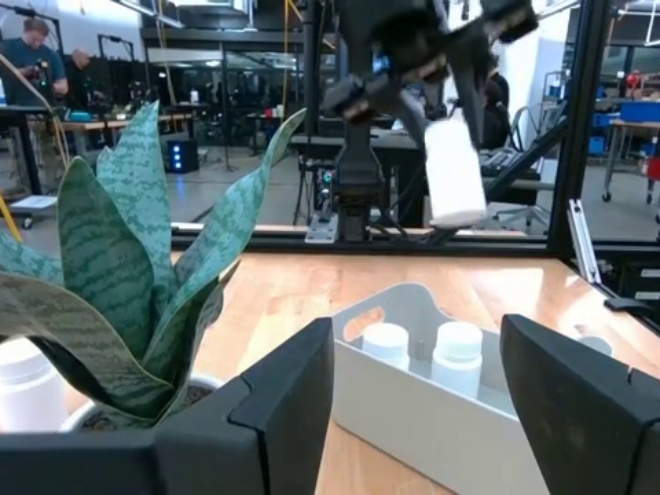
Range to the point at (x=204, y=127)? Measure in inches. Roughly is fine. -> Somewhere near 198 in.
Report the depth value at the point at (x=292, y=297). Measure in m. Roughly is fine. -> Roughly 0.61 m from the viewpoint.
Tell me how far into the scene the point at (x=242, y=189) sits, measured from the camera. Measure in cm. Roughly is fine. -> Maybe 23 cm.
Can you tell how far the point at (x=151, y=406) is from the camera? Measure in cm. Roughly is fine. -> It's roughly 23 cm from the lens.
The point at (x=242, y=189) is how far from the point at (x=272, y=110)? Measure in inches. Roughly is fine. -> ~197 in
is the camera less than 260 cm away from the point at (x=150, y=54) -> no
